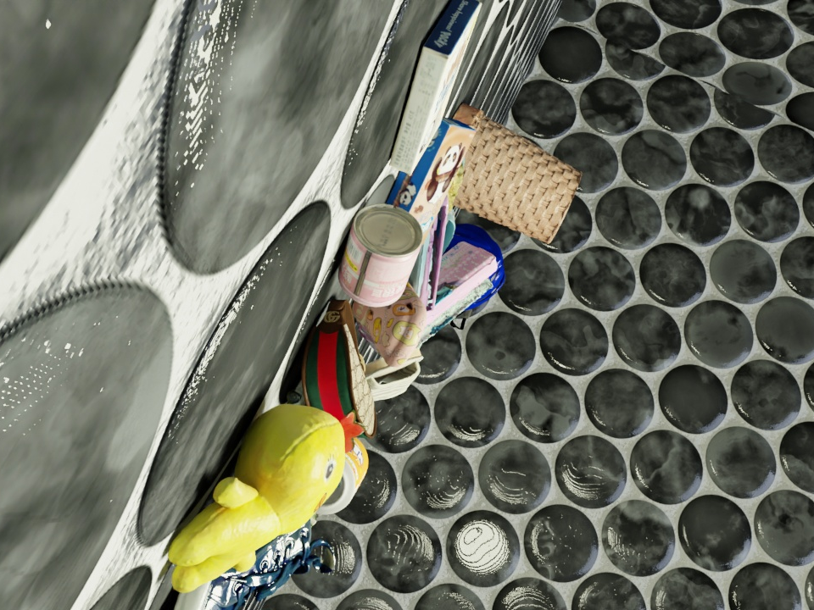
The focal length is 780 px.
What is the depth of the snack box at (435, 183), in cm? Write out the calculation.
Edge pixels: (468, 125), (406, 211)
Actual span ≈ 12.1 cm
Span in the image = sqrt((468 - 406)^2 + (211 - 125)^2) = 106 px
Depth = focal length * actual span / span in the image = 780 * 12.1 / 106 = 89.0 cm
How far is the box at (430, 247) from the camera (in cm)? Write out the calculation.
Edge pixels: (445, 196), (428, 310)
Actual span ≈ 15.3 cm
Span in the image = sqrt((445 - 428)^2 + (310 - 196)^2) = 115 px
Depth = focal length * actual span / span in the image = 780 * 15.3 / 115 = 103.8 cm
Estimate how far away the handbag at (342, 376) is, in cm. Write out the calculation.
Edge pixels: (331, 299), (366, 436)
Actual span ≈ 15.1 cm
Span in the image = sqrt((366 - 331)^2 + (436 - 299)^2) = 141 px
Depth = focal length * actual span / span in the image = 780 * 15.1 / 141 = 83.5 cm
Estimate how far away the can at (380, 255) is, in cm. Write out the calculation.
Edge pixels: (392, 205), (364, 305)
Actual span ≈ 9.8 cm
Span in the image = sqrt((392 - 364)^2 + (305 - 205)^2) = 104 px
Depth = focal length * actual span / span in the image = 780 * 9.8 / 104 = 73.5 cm
